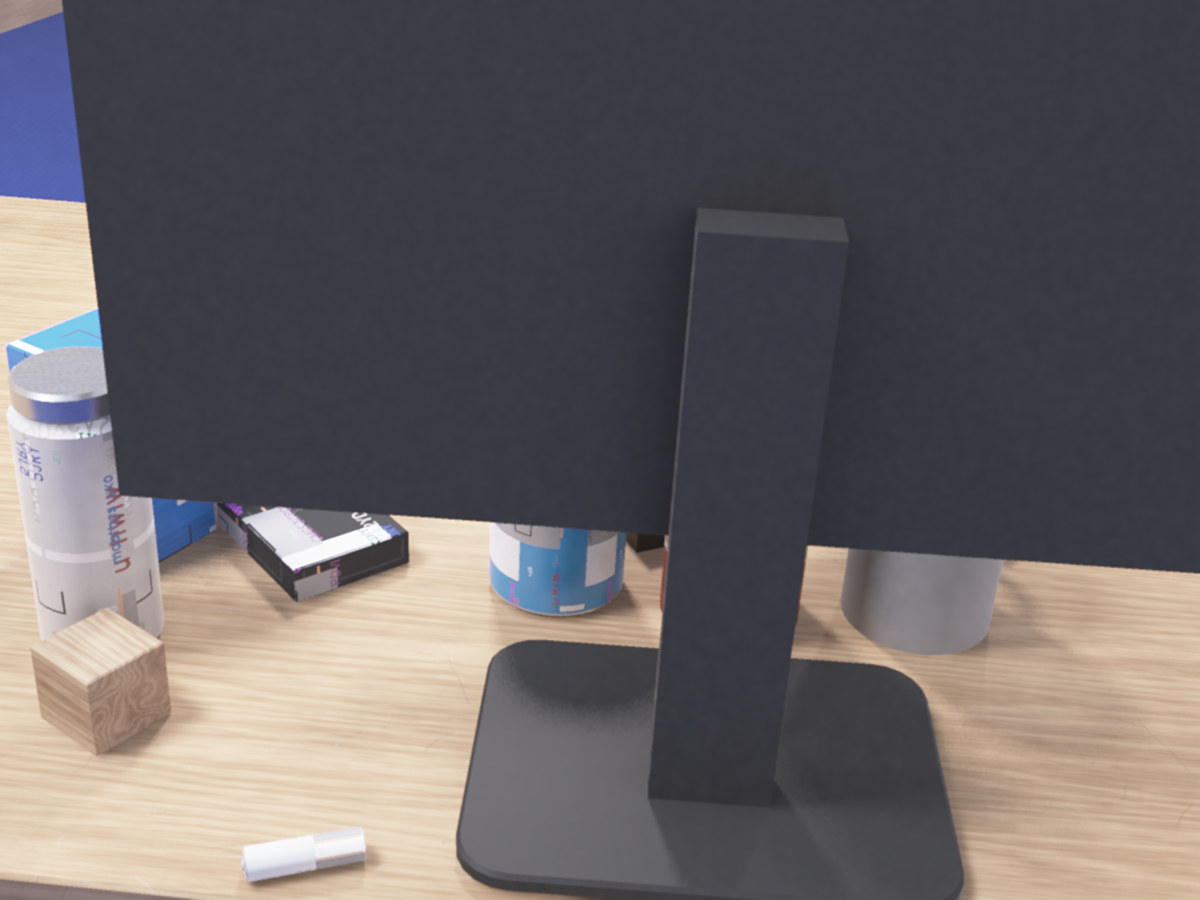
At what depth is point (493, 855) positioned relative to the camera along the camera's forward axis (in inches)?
25.81

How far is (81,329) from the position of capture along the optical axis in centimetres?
81.7

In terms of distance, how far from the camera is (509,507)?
65.2cm

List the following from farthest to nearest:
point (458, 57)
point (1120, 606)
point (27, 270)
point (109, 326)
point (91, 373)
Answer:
point (27, 270)
point (1120, 606)
point (91, 373)
point (109, 326)
point (458, 57)

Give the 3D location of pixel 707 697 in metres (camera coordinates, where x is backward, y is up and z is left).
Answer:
(-0.662, -0.106, -0.046)

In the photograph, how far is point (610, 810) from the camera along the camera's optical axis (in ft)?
2.243

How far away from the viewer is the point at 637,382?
621 millimetres

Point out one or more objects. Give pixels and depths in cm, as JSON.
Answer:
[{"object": "jar", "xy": [78, 497], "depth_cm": 71.7}, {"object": "cube", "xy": [101, 680], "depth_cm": 69.6}]

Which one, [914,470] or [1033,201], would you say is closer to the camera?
[1033,201]

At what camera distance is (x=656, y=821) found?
0.679 m

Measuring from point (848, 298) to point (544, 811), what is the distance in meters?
0.263

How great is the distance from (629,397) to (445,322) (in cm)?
8.0

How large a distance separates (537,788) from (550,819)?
0.068 feet

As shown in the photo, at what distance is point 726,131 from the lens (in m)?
0.569

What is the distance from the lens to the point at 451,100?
0.569 m

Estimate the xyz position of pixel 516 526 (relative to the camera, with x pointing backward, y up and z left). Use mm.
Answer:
(-802, -40, 43)

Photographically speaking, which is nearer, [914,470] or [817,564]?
[914,470]

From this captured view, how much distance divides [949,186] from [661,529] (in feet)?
0.609
